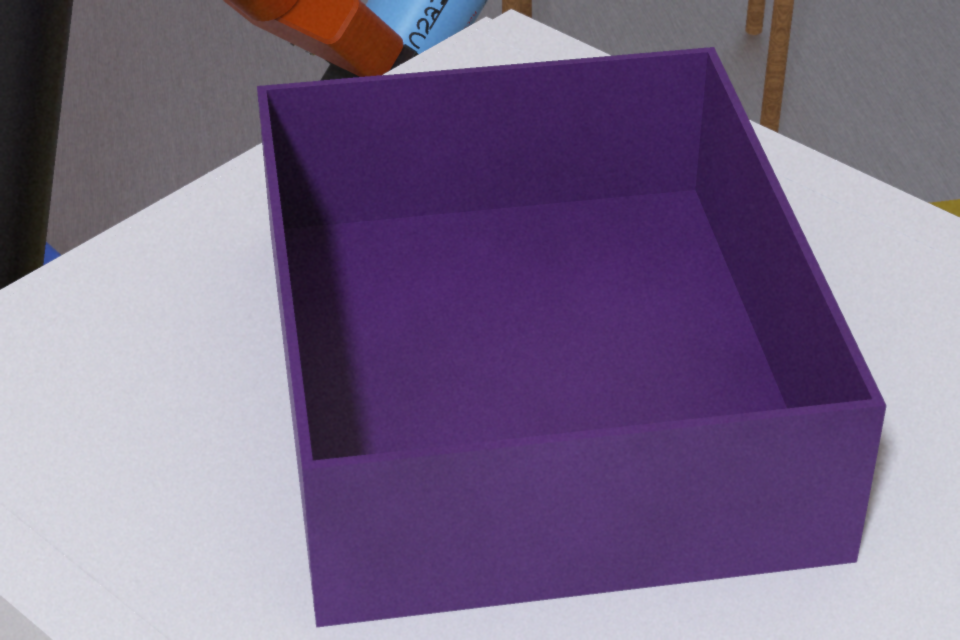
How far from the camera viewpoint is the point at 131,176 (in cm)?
273.3

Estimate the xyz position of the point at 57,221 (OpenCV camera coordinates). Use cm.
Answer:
(-60.5, -14.1, 264.8)

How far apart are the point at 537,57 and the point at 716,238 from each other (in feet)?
0.376

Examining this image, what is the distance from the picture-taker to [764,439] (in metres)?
0.412

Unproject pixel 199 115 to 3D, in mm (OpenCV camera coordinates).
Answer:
(-433, -316, 2856)

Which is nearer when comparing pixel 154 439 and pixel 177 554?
pixel 177 554

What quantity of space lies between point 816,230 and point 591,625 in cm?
16.8

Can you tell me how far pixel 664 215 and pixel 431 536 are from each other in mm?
166

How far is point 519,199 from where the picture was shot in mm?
547

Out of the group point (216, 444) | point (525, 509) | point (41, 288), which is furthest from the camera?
point (41, 288)

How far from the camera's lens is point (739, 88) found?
9.557 ft

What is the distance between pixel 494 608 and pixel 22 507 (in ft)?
0.398

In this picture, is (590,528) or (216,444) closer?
(590,528)

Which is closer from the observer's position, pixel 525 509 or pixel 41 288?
pixel 525 509

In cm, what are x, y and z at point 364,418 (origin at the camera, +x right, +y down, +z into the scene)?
(-3.0, 2.5, 47.8)

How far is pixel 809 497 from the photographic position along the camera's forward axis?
1.399 ft

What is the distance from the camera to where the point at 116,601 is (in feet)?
1.424

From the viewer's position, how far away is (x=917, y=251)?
1.762ft

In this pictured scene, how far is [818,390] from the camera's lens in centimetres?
45.2

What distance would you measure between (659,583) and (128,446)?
141 mm

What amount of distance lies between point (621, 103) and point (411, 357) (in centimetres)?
9.9

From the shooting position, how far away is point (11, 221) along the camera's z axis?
848 millimetres

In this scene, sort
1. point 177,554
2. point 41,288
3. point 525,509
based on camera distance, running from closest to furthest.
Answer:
point 525,509
point 177,554
point 41,288
